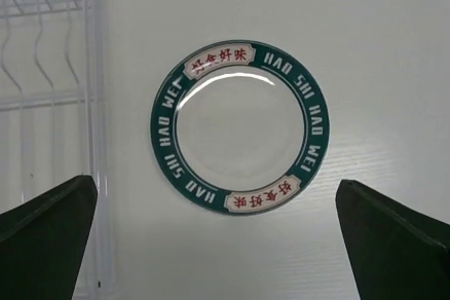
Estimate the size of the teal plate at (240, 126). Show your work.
Real span ≈ 18.4 cm
Edges: (151, 127), (329, 127)
Apparent span = 329 − 151 = 178 px
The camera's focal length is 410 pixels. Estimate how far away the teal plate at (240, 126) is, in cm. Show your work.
Depth = focal length × real span ÷ apparent span = 410 × 18.4 ÷ 178 = 42.4 cm
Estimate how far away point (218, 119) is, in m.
0.425
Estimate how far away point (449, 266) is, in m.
0.076
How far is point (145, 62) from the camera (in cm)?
43.9
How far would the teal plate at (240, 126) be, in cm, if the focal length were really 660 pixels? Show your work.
Depth = focal length × real span ÷ apparent span = 660 × 18.4 ÷ 178 = 68.2 cm
